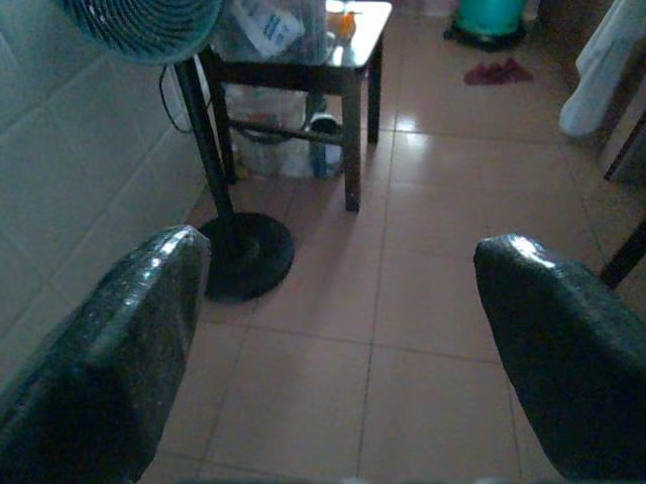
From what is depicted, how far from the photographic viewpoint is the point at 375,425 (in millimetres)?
761

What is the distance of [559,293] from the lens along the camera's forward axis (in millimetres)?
69

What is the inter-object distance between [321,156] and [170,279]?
1.071 meters

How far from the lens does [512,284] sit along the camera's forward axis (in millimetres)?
82

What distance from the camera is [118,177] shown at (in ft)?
2.647

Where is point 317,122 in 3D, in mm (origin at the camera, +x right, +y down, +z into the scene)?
(-19, -321, 1127)

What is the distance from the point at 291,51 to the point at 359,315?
566mm

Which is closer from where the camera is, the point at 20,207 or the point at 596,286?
the point at 596,286

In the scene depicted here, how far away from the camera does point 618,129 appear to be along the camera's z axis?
3.594 ft

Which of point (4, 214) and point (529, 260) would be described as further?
point (4, 214)

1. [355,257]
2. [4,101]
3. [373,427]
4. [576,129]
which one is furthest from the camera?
[576,129]

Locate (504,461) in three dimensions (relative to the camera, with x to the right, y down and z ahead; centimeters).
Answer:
(31.2, 38.6, 70.5)

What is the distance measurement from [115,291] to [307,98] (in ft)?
3.610

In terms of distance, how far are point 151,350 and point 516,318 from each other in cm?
6.9

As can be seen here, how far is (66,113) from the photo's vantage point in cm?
66.8

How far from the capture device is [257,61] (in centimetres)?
84.3

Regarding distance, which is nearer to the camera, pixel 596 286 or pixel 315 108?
pixel 596 286

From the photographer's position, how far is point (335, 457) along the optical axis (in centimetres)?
72.9

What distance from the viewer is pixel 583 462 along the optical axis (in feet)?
0.216

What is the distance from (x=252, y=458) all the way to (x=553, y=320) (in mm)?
782

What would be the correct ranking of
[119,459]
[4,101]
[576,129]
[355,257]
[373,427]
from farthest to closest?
[576,129] > [355,257] > [373,427] > [4,101] > [119,459]

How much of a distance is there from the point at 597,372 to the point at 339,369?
802 mm

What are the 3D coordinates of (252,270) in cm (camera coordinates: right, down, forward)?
(-16.5, 7.4, 94.3)
